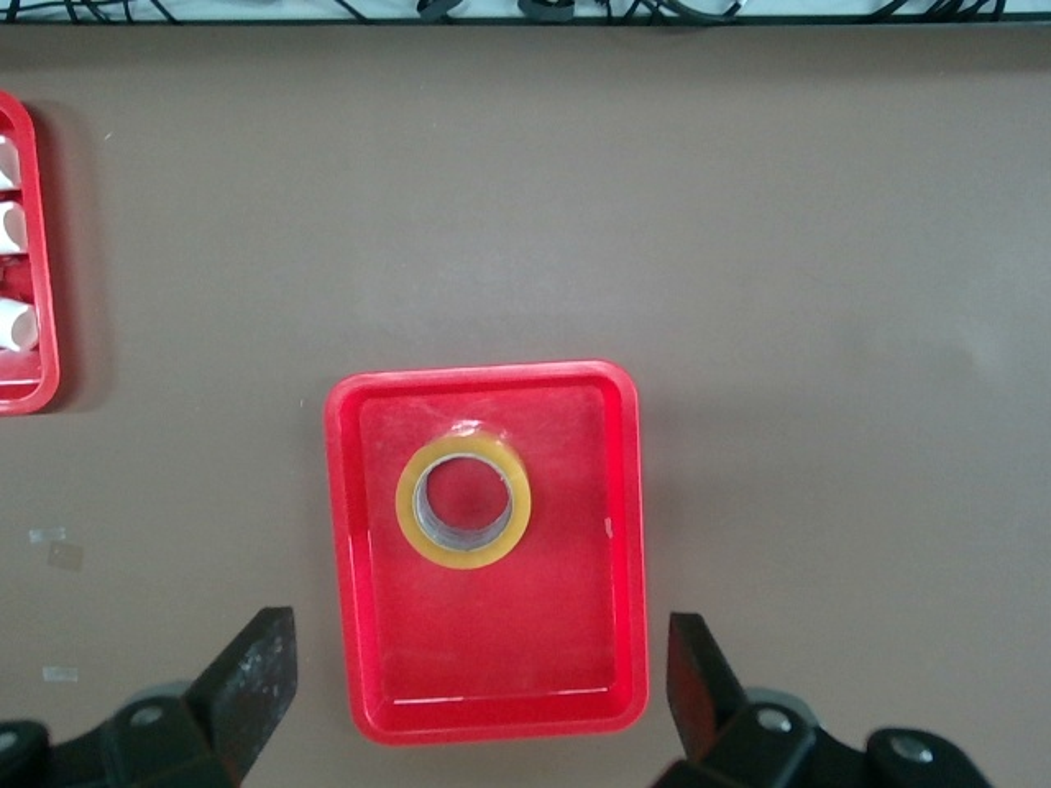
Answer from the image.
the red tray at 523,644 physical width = 267 millimetres
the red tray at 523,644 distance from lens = 588 millimetres
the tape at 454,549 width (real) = 110 millimetres
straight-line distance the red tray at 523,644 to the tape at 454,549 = 133 millimetres
